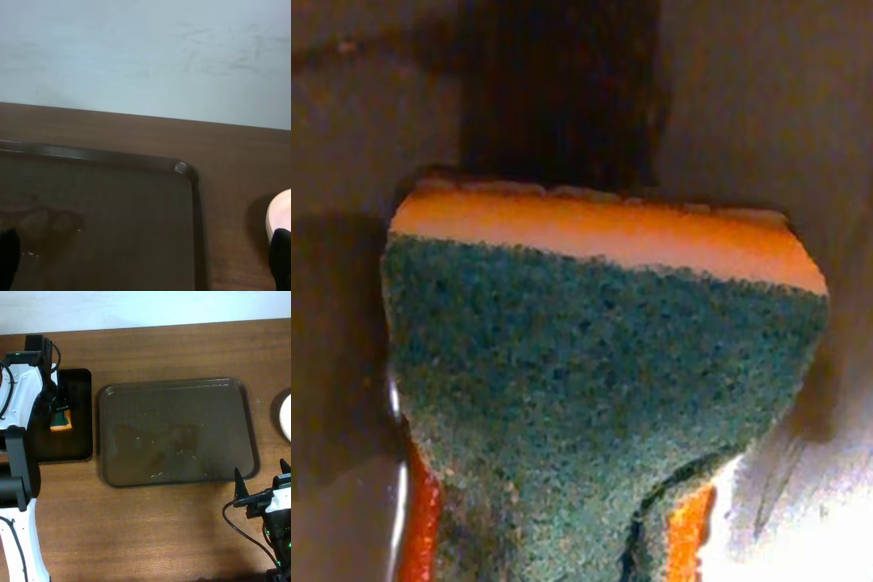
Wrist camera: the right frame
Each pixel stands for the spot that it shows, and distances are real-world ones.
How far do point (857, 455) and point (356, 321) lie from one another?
88 mm

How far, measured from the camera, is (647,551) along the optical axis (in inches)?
3.42

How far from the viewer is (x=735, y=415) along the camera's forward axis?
8.0 cm

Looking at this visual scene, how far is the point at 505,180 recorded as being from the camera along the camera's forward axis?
92 millimetres

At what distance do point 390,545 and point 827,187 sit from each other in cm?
9.6

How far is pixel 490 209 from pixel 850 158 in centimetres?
5.6

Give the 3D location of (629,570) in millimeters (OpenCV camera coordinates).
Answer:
(7, 39, 88)

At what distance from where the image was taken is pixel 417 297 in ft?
0.255

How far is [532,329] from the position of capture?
77 mm

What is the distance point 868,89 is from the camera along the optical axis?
9.3cm

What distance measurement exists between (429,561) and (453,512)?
12mm

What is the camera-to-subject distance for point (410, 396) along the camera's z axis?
83mm

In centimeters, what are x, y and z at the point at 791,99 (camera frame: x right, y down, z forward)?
(3.1, -2.8, 9.3)

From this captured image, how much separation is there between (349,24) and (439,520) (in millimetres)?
70

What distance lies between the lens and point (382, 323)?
0.328ft

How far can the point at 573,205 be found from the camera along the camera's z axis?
0.264ft

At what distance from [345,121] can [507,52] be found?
0.025 m

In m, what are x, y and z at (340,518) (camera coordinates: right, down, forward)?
(-0.042, 0.040, 0.112)
